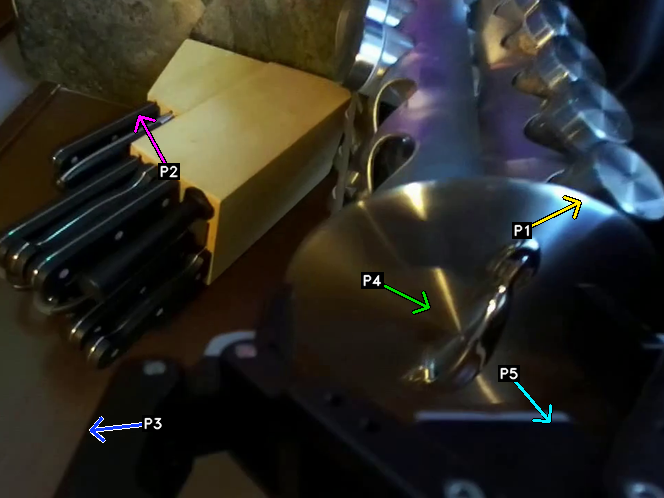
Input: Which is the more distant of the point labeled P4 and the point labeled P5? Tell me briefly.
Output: Farther: the point labeled P4
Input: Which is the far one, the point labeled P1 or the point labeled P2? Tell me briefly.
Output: My answer is the point labeled P2.
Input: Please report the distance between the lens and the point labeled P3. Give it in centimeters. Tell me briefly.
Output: Somewhere near 8.9 centimetres.
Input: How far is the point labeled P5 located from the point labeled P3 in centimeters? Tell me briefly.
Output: The distance is about 8.4 centimetres.
